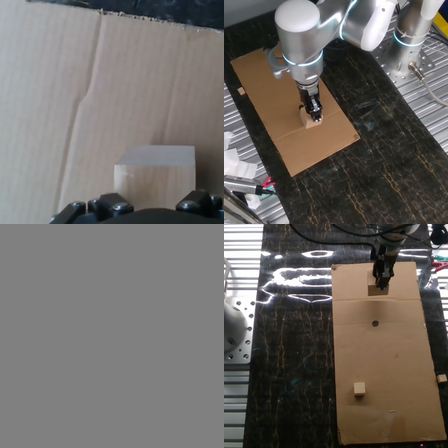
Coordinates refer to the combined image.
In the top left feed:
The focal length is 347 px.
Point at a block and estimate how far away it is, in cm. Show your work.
Pixel: (154, 174)
Edge pixels: (114, 177), (195, 177)
Size in the image = 195 − 114 = 81 px
True size ≈ 4.4 cm
Distance = focal length × true size / size in the image = 347 × 4.4 / 81 = 18.8 cm
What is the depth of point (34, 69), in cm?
32.9
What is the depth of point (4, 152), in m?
0.331
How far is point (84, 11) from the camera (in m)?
0.328
